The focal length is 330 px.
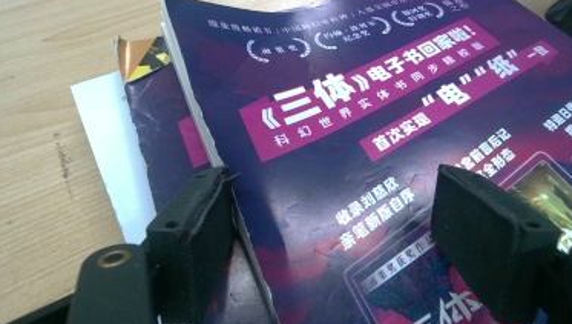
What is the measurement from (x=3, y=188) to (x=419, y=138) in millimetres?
175

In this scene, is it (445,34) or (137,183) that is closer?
(137,183)

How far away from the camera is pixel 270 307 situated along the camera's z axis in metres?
0.085

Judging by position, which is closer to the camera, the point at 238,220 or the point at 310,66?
the point at 238,220

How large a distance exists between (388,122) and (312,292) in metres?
0.069

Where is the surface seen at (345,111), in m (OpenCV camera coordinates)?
(0.023, -0.019, 0.125)

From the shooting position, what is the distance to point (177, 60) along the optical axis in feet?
0.444

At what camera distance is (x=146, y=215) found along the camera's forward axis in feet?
0.330

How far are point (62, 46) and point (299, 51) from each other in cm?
15.1

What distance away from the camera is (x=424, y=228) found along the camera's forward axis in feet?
0.310

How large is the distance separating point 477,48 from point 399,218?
0.372 feet

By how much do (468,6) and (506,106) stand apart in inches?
3.03

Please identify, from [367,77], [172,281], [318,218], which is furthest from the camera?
[367,77]

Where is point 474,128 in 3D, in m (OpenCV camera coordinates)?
(0.071, -0.013, 0.122)

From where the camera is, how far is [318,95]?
13.0 centimetres

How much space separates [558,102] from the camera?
0.133 m

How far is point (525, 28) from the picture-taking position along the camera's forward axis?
168 mm

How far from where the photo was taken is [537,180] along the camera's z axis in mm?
105

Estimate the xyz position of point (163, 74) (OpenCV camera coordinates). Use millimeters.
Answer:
(-53, -38, 147)

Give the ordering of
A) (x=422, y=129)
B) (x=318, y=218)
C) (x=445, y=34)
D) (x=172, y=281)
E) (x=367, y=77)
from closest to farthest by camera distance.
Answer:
(x=172, y=281) < (x=318, y=218) < (x=422, y=129) < (x=367, y=77) < (x=445, y=34)

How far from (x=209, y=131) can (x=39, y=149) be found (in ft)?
0.346

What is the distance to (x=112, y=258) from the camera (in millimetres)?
65

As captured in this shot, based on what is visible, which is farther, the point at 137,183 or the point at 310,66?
the point at 310,66
